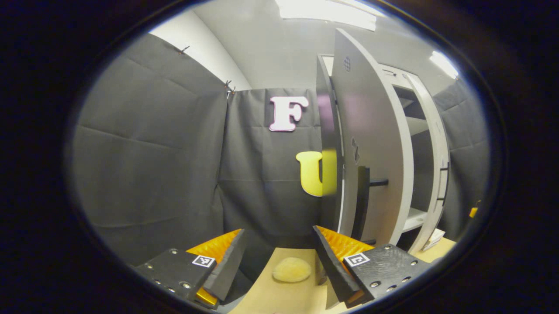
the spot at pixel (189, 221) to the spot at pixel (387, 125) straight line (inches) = 33
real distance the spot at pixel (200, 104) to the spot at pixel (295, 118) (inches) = 25
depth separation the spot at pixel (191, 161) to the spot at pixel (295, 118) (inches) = 10
